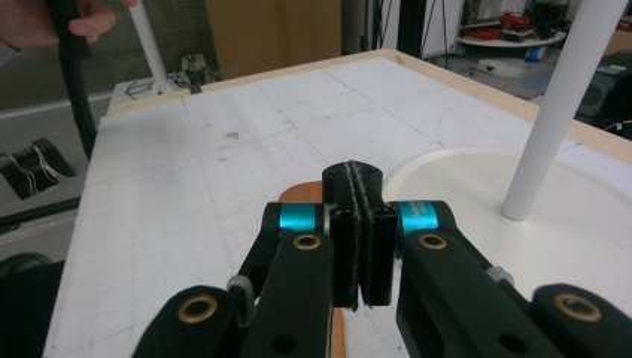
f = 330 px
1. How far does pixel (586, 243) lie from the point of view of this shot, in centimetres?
Pixel (586, 243) sits about 22.3 cm away.
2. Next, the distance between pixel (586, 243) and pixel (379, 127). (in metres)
My estimate is 0.240 m.
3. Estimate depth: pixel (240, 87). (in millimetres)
Maybe 554 mm.
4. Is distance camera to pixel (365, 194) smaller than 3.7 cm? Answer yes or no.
no
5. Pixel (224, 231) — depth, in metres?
Roughly 0.275 m from the viewpoint.
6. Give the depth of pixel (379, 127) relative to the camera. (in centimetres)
It's roughly 40.7 cm from the lens.
